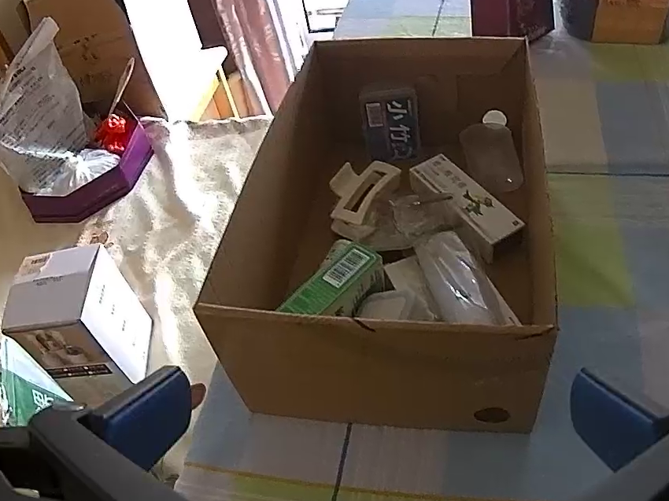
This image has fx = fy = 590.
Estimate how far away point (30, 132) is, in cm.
103.6
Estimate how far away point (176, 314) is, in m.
0.85
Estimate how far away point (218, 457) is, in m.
0.40
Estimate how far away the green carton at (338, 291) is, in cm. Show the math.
Actual span ≈ 4.2 cm
Edges: (316, 272), (357, 308)
Span in the image = √((357 - 316)² + (308 - 272)²) = 55 px
Depth = focal length × actual span / span in the image = 590 × 4.2 / 55 = 45.1 cm
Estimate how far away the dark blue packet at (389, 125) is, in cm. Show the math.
Actual span ≈ 5.5 cm
Edges: (362, 128), (418, 123)
Span in the image = √((418 - 362)² + (128 - 123)²) = 56 px
Depth = focal length × actual span / span in the image = 590 × 5.5 / 56 = 57.9 cm
